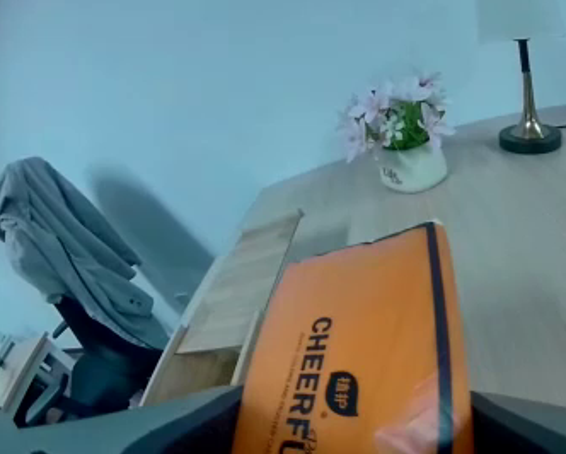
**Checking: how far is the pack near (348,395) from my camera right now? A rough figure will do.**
~76 mm

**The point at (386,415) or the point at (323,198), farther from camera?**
the point at (323,198)

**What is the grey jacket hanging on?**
A dark chair

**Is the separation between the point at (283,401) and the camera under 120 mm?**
yes

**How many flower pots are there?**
One

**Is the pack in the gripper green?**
No, the pack is orange.

